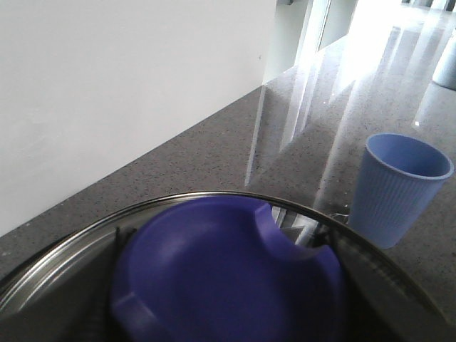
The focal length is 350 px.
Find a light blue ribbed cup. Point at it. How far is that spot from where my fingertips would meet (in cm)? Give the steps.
Where the fingertips would meet: at (227, 256), depth ≈ 11.6 cm
Light blue ribbed cup: at (404, 178), depth ≈ 31.8 cm
Ahead = object depth - fingertip depth = 31.8 - 11.6 = 20.2 cm
Right of the fingertips ≈ 15.8 cm
Down from the fingertips ≈ -1.4 cm
Straight-line distance = √(ahead² + right² + down²) = √(20.2² + 15.8² + (-1.4)²) = 25.7 cm
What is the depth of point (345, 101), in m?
0.75
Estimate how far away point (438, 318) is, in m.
0.07
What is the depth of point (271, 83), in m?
0.78
